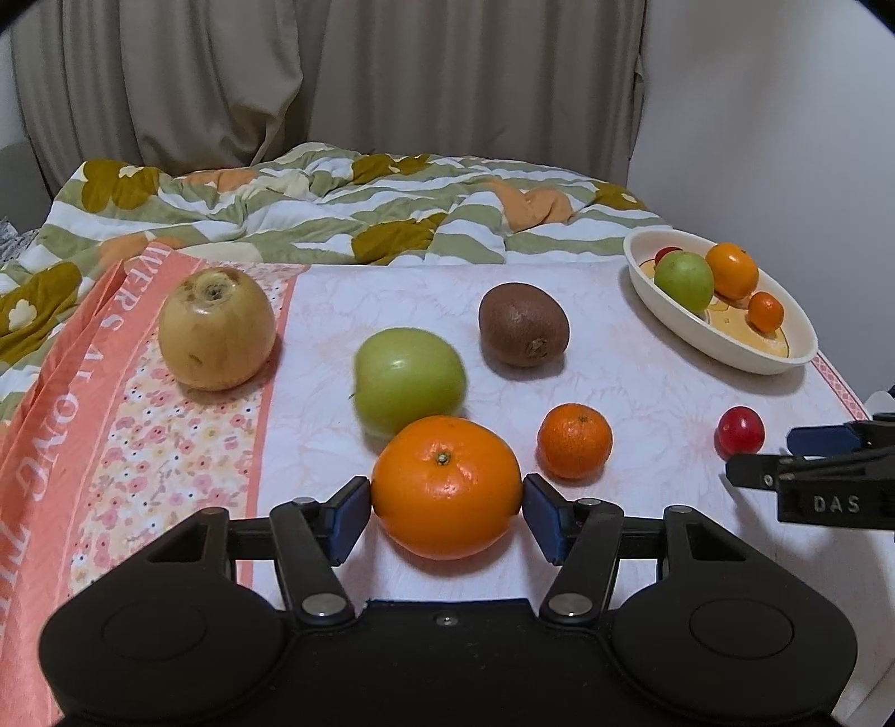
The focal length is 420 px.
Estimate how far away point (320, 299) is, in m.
0.285
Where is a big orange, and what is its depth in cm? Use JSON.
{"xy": [446, 480], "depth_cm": 13.7}
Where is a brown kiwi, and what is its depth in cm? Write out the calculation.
Pixel: (523, 326)
Edge pixels: (479, 324), (568, 324)
Apparent size = 568 - 479 = 89 px
Actual size ≈ 5.1 cm
Distance = focal length * actual size / apparent size = 420 * 5.1 / 89 = 24.1 cm
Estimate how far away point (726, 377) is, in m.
0.258
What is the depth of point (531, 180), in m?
1.038
